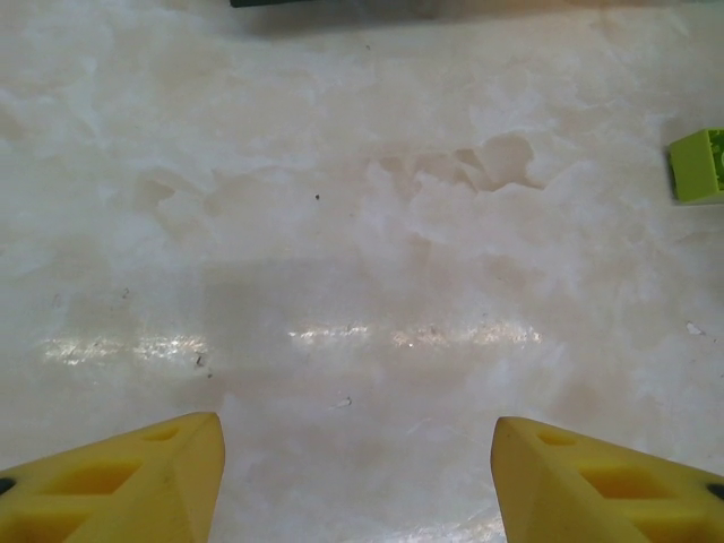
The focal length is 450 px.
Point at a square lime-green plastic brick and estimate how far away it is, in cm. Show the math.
Pixel: (697, 155)
Edges: (696, 132), (696, 201)
Span in the image = 201 - 132 = 69 px
Actual span ~ 3.3 cm
Distance = focal length * actual span / span in the image = 450 * 3.3 / 69 = 21.5 cm
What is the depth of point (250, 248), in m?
0.176
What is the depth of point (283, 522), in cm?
16.6
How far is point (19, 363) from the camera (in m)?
0.153
